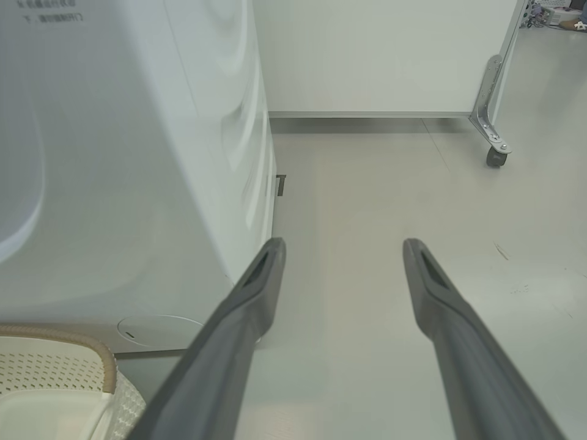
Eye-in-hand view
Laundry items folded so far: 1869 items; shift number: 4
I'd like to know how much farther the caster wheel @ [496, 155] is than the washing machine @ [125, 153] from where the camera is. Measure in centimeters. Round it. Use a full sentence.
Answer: The extra depth of the caster wheel @ [496, 155] over the washing machine @ [125, 153] is 49 cm.
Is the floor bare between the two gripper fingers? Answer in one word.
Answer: Yes
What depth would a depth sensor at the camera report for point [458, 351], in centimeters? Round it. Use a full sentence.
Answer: The depth of point [458, 351] is 6 cm.
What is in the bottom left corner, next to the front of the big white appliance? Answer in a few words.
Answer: A cream basket
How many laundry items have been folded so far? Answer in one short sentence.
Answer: So far, 1869 items have been folded.
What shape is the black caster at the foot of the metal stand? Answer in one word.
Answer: Round
